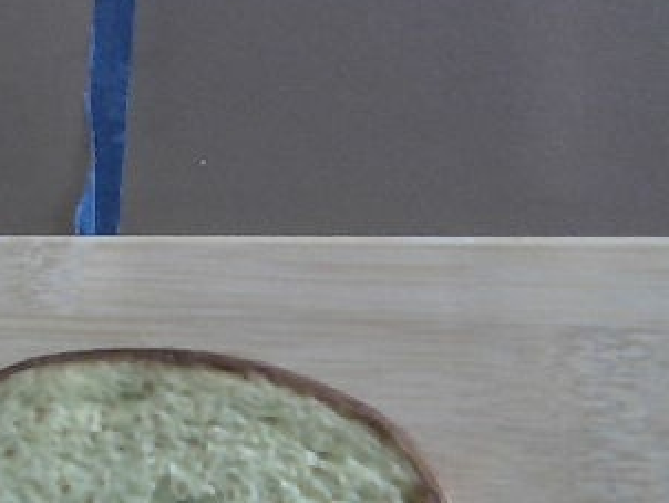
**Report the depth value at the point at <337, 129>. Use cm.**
22.5

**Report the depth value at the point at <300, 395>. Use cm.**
18.1

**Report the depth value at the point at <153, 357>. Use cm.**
18.6

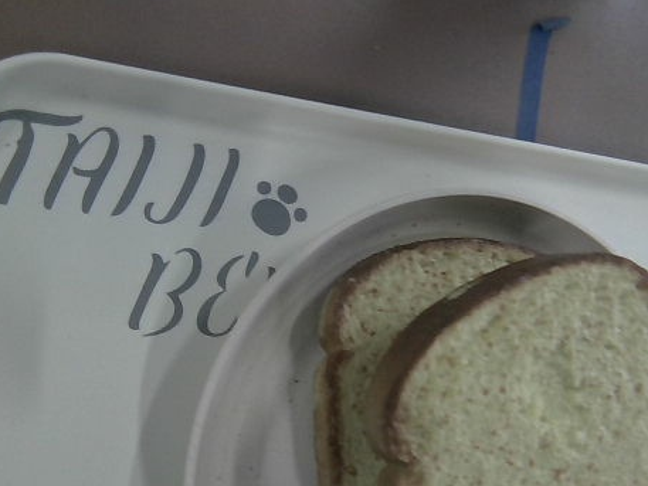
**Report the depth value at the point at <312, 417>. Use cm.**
24.1

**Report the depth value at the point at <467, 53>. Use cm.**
28.4

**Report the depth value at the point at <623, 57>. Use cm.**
31.2

